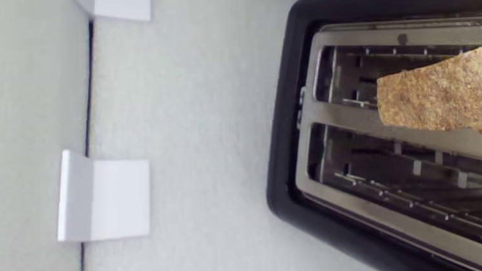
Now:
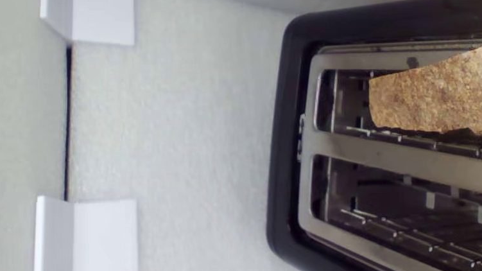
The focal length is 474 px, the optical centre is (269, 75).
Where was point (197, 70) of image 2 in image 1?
[208, 46]
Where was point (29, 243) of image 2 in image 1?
[56, 190]
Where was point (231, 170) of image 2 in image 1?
[237, 139]
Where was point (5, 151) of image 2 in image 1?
[36, 109]
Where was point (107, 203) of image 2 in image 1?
[124, 162]
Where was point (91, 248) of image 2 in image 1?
[109, 200]
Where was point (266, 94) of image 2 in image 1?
[271, 71]
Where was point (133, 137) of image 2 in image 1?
[148, 104]
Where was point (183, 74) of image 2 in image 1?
[195, 49]
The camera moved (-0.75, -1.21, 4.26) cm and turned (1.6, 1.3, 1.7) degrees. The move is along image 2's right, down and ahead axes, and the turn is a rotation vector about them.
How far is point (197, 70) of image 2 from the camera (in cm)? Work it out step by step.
Same point in image 1: (208, 46)
Lens distortion: small
Without the rotation = (208, 46) rotated by (-1.6, -1.3, -1.7) degrees = (196, 61)
Shift in y = 61 − 70 = -9 px, too small to triangulate
Estimated depth ≈ 58.6 cm
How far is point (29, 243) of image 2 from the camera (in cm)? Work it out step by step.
Same point in image 1: (56, 190)
Lens distortion: small
Without the rotation = (56, 190) rotated by (-1.6, -1.3, -1.7) degrees = (45, 212)
Shift in y = 212 − 243 = -31 px
Pixels from centre = 212 − 75 = 137 px
Depth = (focal length × move down − pixels from centre × move ahead) ÷ shift = (474 × (-1.21) − 137 × 4.26) ÷ (-31) = (-573.54 − 583.62) ÷ (-31) = -1157.16 ÷ (-31) = 37.3 cm
